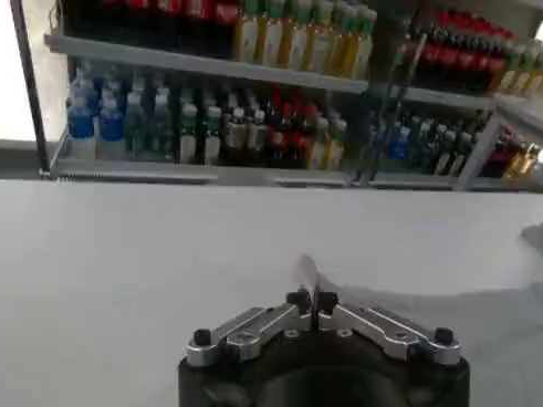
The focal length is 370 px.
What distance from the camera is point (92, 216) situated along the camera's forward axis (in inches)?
12.32

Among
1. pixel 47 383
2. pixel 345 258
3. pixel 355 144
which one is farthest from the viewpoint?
pixel 355 144

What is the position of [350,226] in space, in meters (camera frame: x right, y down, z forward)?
(0.080, 0.023, 0.369)

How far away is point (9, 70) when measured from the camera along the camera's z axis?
147.8cm

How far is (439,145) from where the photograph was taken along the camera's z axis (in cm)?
139.3

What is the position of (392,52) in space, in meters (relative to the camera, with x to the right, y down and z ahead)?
(0.357, -0.446, 1.063)

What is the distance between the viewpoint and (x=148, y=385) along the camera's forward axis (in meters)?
0.207

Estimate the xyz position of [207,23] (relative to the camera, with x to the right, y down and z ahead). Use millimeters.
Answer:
(-168, -474, 974)

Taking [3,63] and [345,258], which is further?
[3,63]

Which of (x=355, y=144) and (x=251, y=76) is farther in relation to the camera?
(x=355, y=144)

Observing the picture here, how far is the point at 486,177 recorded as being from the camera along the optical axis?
1529 mm

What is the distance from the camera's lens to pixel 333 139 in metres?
1.257

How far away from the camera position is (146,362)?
218 mm

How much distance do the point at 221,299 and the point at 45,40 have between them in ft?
3.046

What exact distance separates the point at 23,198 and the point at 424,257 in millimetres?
364

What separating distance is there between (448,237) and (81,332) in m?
0.352

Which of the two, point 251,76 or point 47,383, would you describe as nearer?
point 47,383

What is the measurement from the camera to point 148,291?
0.853 ft

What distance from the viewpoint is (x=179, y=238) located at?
0.310 meters

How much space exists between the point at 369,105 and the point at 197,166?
586mm

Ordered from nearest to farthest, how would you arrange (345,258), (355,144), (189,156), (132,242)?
(132,242) < (345,258) < (189,156) < (355,144)

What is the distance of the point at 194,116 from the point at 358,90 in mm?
530

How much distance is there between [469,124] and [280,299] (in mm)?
1534
